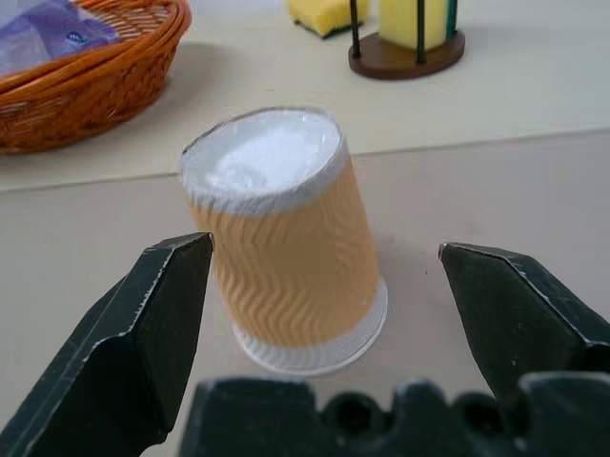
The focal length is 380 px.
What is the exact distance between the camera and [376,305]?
0.164m

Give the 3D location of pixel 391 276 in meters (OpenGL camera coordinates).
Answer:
(0.043, -0.023, -0.177)

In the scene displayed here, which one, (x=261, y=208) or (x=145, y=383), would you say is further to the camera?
(x=261, y=208)

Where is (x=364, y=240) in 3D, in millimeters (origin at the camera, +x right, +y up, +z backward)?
(26, -5, -150)

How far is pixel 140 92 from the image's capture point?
35.2 centimetres

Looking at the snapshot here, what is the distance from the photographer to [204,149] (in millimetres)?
141

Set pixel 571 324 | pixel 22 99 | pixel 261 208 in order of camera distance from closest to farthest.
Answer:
1. pixel 571 324
2. pixel 261 208
3. pixel 22 99

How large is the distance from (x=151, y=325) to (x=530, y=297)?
67 mm

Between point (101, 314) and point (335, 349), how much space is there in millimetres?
110

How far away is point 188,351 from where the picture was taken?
78mm

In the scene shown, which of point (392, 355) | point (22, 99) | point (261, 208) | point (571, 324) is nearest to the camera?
point (571, 324)

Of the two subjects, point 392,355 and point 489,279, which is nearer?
point 489,279

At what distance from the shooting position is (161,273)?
6.9 cm

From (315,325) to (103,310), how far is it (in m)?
0.097

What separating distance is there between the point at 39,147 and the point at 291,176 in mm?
326

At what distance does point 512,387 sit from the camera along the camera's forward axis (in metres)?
0.072

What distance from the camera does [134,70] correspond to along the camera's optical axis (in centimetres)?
32.2

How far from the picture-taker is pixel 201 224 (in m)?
0.132

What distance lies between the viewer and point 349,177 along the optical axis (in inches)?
5.30

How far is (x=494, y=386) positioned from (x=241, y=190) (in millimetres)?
86

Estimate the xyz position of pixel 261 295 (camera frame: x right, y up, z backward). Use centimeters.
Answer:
(-1.4, -2.5, -13.8)
